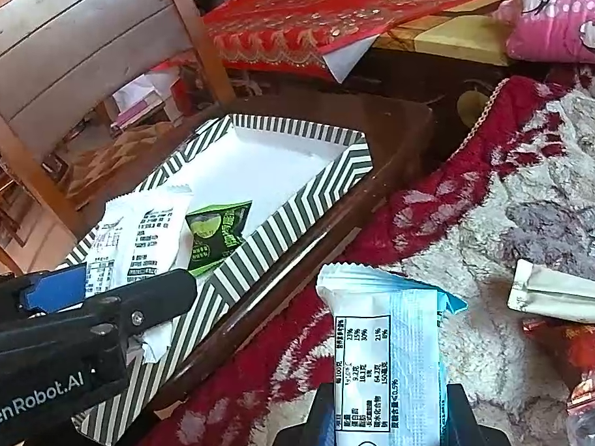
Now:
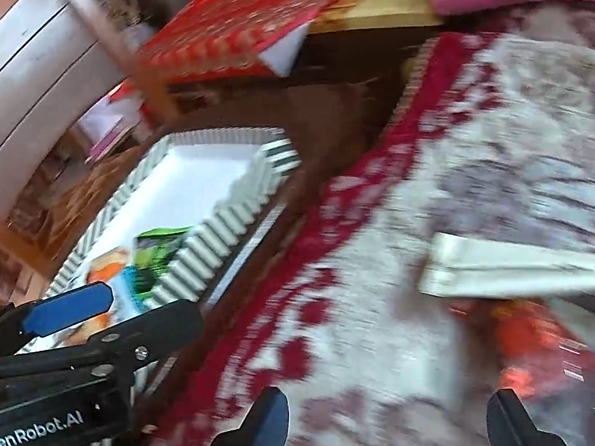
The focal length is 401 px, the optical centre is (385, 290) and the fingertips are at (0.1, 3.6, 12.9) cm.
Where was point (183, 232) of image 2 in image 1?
[241, 208]
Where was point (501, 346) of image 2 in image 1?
[571, 361]
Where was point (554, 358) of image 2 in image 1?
out of view
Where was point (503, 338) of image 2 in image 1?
[573, 354]
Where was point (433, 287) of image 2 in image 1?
[515, 303]
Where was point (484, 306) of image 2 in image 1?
[552, 326]
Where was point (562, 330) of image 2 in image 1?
out of view
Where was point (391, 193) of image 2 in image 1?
[465, 214]
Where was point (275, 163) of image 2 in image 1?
[357, 164]
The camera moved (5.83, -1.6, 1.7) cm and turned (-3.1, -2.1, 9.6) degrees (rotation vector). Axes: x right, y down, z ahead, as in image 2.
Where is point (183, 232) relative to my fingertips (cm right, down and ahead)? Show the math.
Same point in image 1: (241, 208)
Lens distortion: too large to triangulate
Depth by eye ≈ 29.6 cm
Right of the camera ≈ -16.5 cm
Down from the camera ≈ -4.7 cm
Offset = (right, down, depth) − fingertips = (-16.5, -4.7, 29.6) − (0.1, 3.6, 12.9) = (-16.6, -8.3, 16.7) cm
Would the fingertips close on that exact spot? no
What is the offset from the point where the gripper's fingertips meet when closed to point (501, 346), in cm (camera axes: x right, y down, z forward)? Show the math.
Same point in image 1: (571, 361)
Lens distortion: too large to triangulate
Depth by eye ≈ 17.7 cm
Right of the camera ≈ 5.3 cm
Down from the camera ≈ 2.6 cm
Offset = (right, down, depth) − fingertips = (5.3, 2.6, 17.7) − (0.1, 3.6, 12.9) = (5.2, -1.0, 4.8) cm
Would the fingertips close on that exact spot? no
